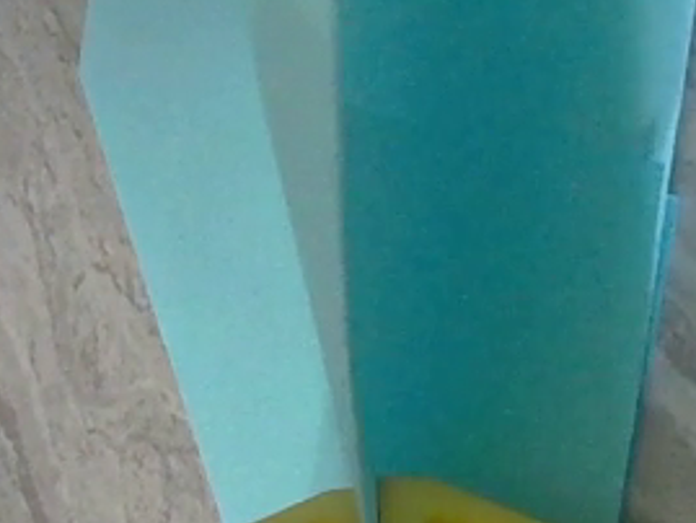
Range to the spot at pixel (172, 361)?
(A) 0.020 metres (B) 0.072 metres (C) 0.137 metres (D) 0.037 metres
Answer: (C)
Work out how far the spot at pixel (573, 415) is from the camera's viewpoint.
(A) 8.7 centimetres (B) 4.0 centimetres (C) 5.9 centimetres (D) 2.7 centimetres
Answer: (A)
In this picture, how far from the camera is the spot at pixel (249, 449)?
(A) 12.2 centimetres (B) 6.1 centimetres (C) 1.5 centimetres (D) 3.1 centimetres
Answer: (A)
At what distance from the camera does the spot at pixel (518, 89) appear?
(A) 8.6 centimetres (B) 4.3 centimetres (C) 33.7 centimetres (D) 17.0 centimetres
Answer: (A)
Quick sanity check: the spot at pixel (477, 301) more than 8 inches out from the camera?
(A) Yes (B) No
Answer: (B)
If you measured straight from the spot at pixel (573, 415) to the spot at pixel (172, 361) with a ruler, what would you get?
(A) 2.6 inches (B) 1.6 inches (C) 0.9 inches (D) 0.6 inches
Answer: (A)
